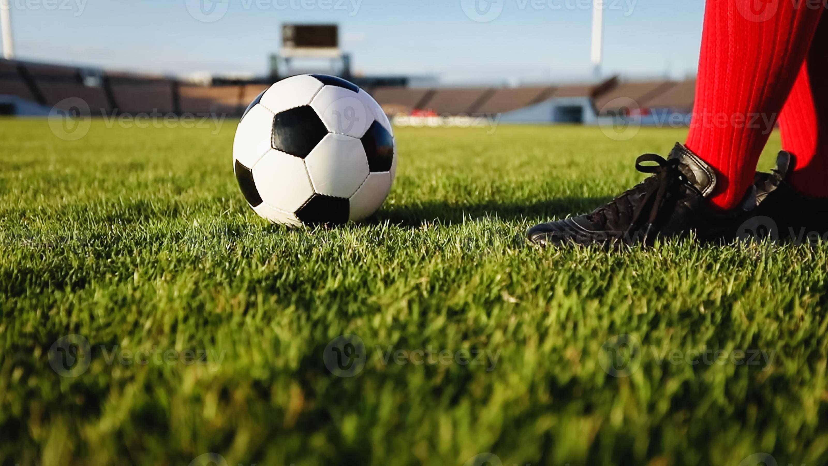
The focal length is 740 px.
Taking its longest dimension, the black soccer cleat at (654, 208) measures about 0.271 meters.
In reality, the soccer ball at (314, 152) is 0.224 meters wide.
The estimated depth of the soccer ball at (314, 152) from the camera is 0.992 meters.
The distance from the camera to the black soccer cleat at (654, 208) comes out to 0.868 meters.
